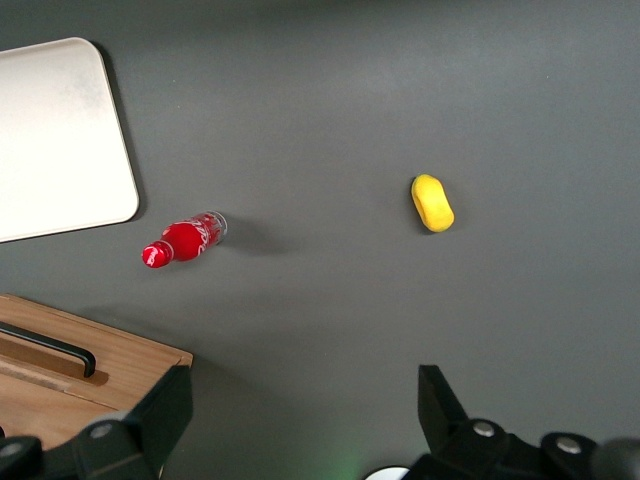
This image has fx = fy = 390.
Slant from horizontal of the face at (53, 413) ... 6°
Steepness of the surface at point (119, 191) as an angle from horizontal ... 1°
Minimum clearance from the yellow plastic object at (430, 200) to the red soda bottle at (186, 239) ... 0.277 meters
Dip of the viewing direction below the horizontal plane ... 78°
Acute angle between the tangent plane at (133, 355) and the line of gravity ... 1°
